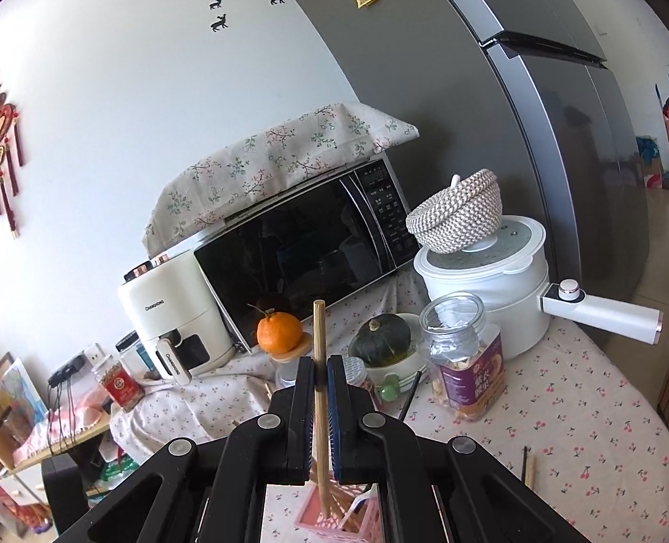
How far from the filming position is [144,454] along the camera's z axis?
1.731ft

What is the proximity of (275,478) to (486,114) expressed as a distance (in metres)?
0.639

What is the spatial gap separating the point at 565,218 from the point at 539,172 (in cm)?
9.9

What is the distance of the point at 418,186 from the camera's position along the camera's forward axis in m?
0.841

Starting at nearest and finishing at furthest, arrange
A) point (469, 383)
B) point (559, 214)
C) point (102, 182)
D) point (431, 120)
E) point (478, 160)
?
1. point (469, 383)
2. point (559, 214)
3. point (478, 160)
4. point (431, 120)
5. point (102, 182)

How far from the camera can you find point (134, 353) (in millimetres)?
646

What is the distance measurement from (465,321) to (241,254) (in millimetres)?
420

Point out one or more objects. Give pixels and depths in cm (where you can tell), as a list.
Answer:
- wooden chopstick (320, 407)
- pink holder (334, 531): 18.7 cm

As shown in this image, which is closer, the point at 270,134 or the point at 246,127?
the point at 270,134

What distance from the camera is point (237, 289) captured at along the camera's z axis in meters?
0.558

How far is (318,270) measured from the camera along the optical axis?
605 mm

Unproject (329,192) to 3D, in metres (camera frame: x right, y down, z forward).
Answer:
(-0.009, -0.161, 0.576)

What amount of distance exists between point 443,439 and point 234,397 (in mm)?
458

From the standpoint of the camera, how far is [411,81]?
1.950 feet

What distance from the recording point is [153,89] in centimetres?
68.6

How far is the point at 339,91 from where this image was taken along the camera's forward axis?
84.7 cm

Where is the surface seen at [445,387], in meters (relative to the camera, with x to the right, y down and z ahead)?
(0.151, 0.154, 0.348)

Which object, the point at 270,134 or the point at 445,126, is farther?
the point at 445,126
